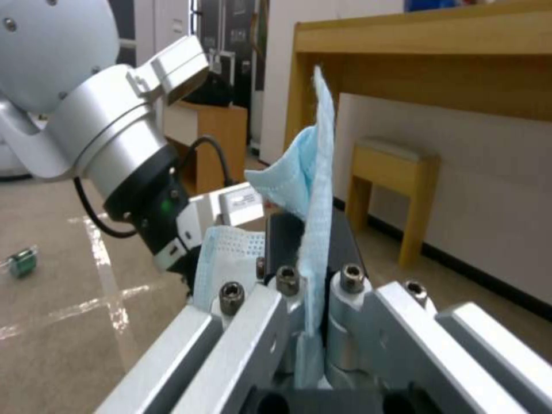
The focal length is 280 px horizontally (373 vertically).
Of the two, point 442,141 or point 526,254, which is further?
point 442,141

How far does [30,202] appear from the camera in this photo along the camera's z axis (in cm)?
149.3

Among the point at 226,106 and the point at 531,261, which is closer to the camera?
the point at 531,261

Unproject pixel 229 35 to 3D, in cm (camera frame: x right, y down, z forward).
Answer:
(-57.7, -154.0, 339.1)

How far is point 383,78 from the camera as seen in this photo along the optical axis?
1.437 metres

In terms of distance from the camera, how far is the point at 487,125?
1.143 meters

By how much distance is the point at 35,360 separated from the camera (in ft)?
2.285

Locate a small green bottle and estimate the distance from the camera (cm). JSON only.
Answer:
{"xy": [22, 261], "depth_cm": 96.8}

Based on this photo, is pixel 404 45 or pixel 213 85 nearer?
pixel 404 45

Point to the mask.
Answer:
(310,184)

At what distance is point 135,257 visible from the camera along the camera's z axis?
112.5 centimetres

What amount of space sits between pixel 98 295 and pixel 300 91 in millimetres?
1113

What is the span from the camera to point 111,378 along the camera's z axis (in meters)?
0.678

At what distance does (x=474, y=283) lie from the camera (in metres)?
1.204

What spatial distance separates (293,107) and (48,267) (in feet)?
3.816

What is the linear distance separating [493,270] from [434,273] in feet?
0.711

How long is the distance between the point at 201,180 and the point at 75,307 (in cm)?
71.9

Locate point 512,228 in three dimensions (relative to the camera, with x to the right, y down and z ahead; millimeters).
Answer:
(930, 68, 1105)

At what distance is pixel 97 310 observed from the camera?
85.5cm
